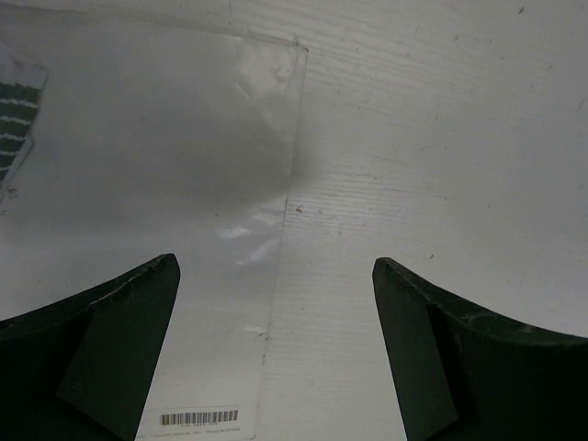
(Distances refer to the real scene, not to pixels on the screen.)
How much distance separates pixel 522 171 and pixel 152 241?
220mm

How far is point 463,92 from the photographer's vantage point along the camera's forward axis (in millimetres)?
190

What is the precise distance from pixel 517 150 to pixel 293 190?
0.137 metres

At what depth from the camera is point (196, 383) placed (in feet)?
0.783

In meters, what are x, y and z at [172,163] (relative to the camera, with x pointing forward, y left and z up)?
(0.174, 0.055, 0.029)

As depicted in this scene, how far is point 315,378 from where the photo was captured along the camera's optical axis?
0.850 feet

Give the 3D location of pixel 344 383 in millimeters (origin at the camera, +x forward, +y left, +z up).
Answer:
(267, -43, -119)

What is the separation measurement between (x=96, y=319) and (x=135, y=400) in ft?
0.126

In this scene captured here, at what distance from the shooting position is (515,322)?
8.1cm

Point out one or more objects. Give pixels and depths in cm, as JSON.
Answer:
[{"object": "barcode label", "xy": [198, 418], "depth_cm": 25.4}]

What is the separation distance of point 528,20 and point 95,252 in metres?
0.250

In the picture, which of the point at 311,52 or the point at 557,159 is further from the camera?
the point at 557,159

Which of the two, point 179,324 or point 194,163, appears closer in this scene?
point 194,163

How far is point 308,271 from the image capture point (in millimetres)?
218

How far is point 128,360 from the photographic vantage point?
106 millimetres

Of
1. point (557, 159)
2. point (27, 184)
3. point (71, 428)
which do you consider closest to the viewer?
point (71, 428)

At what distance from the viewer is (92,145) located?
6.42 inches

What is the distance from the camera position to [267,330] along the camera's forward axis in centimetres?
23.2
